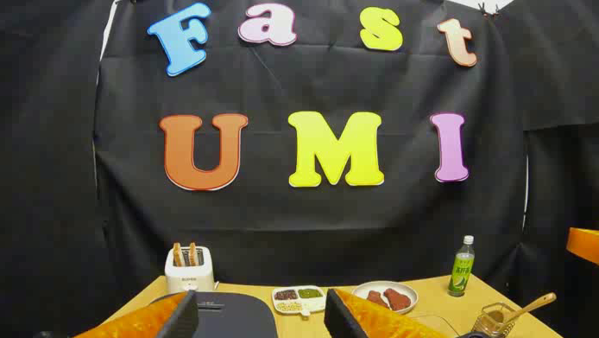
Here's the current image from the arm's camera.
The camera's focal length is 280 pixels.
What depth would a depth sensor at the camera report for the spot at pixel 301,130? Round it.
About 36 inches

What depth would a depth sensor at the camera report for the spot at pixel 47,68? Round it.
About 22 inches

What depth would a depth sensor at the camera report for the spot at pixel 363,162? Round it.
About 36 inches

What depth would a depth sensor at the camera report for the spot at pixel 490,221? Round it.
About 34 inches

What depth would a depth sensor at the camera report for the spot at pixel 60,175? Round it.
About 26 inches

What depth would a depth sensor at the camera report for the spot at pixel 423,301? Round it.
About 25 inches

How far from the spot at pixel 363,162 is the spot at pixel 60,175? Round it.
About 41 inches

